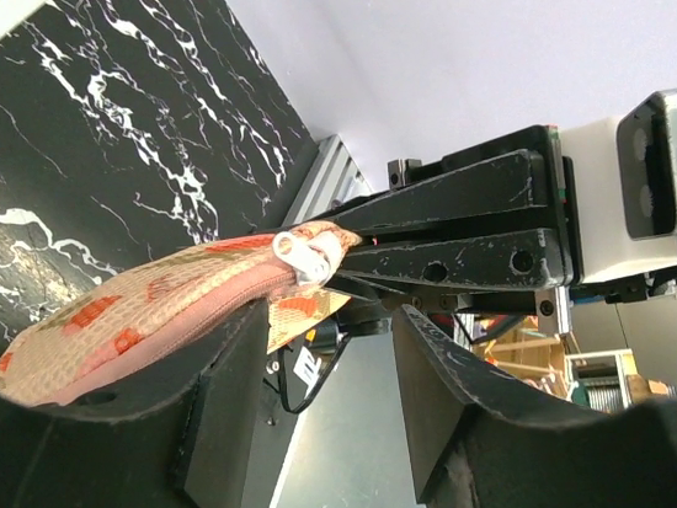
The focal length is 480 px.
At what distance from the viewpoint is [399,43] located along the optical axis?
24.79 inches

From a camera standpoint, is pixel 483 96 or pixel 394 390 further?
pixel 394 390

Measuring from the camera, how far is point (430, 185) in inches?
7.46

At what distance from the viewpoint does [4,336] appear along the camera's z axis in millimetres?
304

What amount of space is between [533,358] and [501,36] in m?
3.282

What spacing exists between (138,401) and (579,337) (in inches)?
178.32

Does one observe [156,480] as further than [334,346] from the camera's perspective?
No

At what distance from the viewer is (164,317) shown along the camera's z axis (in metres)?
0.133

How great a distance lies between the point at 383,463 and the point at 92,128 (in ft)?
1.763

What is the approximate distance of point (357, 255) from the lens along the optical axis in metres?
0.194

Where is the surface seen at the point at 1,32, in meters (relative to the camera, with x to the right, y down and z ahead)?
(-0.173, -0.114, 0.241)

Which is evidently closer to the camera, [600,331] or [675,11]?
[675,11]

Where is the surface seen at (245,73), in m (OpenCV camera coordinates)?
(-0.114, -0.223, 0.586)

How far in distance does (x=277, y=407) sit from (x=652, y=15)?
23.73 inches

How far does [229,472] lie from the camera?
10.9 cm

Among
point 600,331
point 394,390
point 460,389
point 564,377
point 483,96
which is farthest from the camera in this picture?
point 600,331

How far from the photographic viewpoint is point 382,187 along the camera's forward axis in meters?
0.809

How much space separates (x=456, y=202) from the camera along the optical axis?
7.30 inches

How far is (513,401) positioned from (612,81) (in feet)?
2.174

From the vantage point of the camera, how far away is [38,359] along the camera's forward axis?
0.468ft

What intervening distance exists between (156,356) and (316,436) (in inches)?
17.87

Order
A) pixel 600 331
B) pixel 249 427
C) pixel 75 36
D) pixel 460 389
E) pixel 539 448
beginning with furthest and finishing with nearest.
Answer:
pixel 600 331 → pixel 75 36 → pixel 249 427 → pixel 460 389 → pixel 539 448

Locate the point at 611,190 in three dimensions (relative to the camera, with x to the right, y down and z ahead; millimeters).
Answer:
(98, -23, 172)
